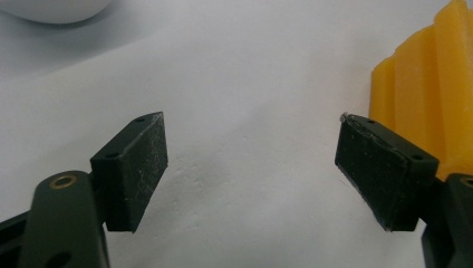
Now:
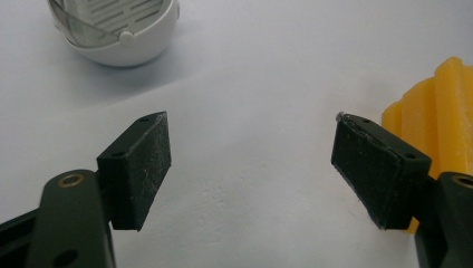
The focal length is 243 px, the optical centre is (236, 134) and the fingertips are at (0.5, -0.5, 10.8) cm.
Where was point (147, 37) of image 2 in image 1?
out of view
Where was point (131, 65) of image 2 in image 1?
[71, 22]
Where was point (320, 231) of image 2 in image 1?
[311, 204]
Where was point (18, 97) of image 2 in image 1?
out of view
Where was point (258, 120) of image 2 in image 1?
[236, 84]
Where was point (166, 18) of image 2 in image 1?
out of view
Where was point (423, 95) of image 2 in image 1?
[420, 46]
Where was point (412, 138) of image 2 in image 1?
[408, 95]
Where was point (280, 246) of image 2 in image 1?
[267, 224]
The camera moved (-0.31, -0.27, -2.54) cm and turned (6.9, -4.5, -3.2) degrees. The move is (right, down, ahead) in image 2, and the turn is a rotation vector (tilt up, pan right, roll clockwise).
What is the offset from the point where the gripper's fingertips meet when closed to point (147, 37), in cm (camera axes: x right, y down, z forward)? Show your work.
Same point in image 1: out of view, so can't triangulate
Depth ~ 17.1 cm
Right of the camera = (x - centre x) * depth / focal length = (147 - 236) * 17.1 / 243 = -6.3 cm
Down from the camera = (y - centre y) * depth / focal length = (37 - 134) * 17.1 / 243 = -6.8 cm
From the fingertips = (right, down, depth) - fingertips = (-6.3, -6.8, 17.1) - (0.5, -0.5, 10.8) = (-6.8, -6.3, 6.3) cm
Between the fingers? no
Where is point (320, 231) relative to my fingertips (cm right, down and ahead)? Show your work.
Same point in image 1: (311, 204)
Lens distortion: small
With the camera's turn undone = (311, 204) rotated by (-6.9, 4.5, 3.2) degrees = (331, 245)
Parallax in y = 245 - 231 = 14 px
Pixels from centre = 245 - 134 = 111 px
Depth = (focal length * move down - pixels from centre * move ahead) / parallax = (243 * (-0.27) - 111 * (-2.54)) / 14 = (-65.61 - (-281.94)) / 14 = 216.33 / 14 = 15.5 cm
Right of the camera = (x - centre x) * depth / focal length = (320 - 236) * 15.5 / 243 = 5.4 cm
Down from the camera = (y - centre y) * depth / focal length = (231 - 134) * 15.5 / 243 = 6.2 cm
From the fingertips = (right, down, depth) - fingertips = (5.4, 6.2, 15.5) - (0.5, -0.5, 10.8) = (4.9, 6.7, 4.7) cm
Between the fingers? no
